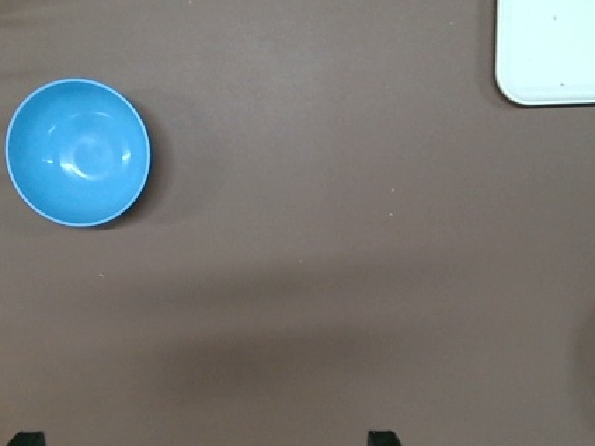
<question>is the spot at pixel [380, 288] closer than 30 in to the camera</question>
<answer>yes</answer>
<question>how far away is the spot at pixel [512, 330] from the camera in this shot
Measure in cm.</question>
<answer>57.6 cm</answer>
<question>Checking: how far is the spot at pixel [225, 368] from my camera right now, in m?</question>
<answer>0.560 m</answer>
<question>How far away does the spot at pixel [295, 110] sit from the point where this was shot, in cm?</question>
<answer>53.8 cm</answer>
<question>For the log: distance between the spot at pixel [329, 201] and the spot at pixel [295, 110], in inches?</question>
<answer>3.8 in</answer>
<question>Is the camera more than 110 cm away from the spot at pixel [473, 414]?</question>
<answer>no</answer>
